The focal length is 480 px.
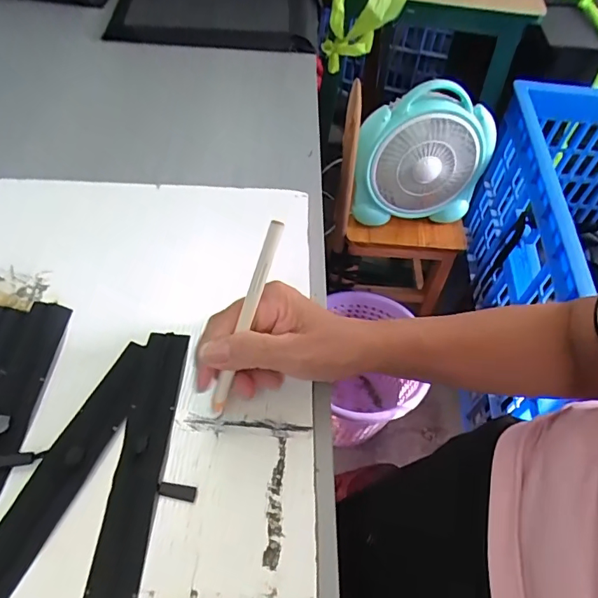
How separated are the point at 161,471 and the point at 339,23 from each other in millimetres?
762

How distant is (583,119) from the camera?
37.61 inches

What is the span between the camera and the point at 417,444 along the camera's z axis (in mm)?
1105

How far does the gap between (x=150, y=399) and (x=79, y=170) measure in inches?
22.94

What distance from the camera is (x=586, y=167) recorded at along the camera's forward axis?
1025 mm

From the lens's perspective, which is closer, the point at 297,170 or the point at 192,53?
the point at 192,53

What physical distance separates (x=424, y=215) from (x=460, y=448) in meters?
0.484

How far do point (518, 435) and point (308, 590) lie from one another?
24.9 centimetres

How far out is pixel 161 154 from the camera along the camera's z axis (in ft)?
2.679

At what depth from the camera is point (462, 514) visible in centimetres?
50.2

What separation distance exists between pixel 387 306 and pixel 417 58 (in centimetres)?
94.3

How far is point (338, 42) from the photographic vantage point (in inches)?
32.95

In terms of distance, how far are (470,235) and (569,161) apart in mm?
248

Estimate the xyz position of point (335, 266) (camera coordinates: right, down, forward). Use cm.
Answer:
(7.2, -6.5, 95.1)

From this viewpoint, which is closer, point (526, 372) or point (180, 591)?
point (180, 591)

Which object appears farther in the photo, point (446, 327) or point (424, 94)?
point (424, 94)

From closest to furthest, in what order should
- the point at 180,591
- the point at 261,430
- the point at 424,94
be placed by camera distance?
the point at 180,591 → the point at 261,430 → the point at 424,94

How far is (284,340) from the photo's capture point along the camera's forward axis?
0.307 m

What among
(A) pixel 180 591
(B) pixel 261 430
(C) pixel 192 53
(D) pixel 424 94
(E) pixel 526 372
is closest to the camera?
(A) pixel 180 591

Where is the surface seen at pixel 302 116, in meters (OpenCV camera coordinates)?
(0.005, -0.260, 0.685)

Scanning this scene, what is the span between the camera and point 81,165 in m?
0.780

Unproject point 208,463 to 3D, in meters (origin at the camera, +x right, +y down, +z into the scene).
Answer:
(-0.062, 0.112, 0.328)

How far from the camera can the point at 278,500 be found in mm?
317
